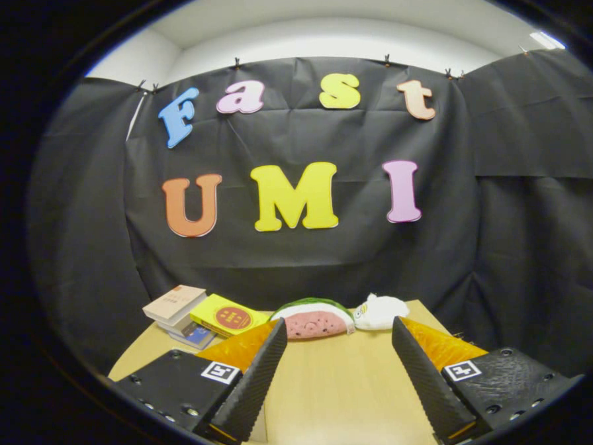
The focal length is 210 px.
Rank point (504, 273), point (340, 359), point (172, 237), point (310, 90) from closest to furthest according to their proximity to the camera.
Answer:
1. point (340, 359)
2. point (504, 273)
3. point (310, 90)
4. point (172, 237)

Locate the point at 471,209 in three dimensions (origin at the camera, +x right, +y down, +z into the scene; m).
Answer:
(0.822, -0.079, 0.766)

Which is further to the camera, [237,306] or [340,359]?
[237,306]

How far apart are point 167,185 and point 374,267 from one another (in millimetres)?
1114

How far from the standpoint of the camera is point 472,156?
0.743m

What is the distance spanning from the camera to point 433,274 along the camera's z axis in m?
0.838

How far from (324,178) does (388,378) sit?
0.849 m

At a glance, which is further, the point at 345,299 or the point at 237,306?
the point at 345,299

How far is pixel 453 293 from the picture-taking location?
0.824 meters

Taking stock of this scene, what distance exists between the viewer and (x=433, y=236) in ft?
2.717

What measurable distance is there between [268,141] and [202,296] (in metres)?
0.793

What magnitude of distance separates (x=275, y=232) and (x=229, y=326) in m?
0.477

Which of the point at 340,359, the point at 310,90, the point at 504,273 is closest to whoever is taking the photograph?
the point at 340,359

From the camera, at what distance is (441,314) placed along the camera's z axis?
84.6cm

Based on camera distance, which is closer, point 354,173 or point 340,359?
point 340,359

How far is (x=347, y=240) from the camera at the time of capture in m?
0.873

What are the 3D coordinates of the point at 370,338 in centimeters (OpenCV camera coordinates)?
(21.7, 43.6, 56.6)

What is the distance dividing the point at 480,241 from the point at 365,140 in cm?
80.8

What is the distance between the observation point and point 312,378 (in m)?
0.424

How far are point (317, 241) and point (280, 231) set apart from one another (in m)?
0.161

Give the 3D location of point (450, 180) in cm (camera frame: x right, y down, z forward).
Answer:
(70.1, -23.7, 78.8)

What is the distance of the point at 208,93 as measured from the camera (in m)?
0.894

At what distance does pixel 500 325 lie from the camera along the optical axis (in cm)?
51.5
